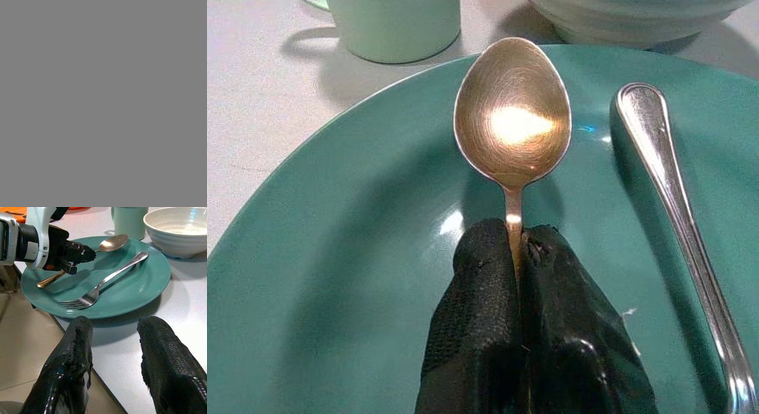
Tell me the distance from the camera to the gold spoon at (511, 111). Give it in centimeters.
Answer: 11.8
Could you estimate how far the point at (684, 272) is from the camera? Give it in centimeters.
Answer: 11.9
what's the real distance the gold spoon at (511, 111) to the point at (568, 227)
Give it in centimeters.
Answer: 4.7
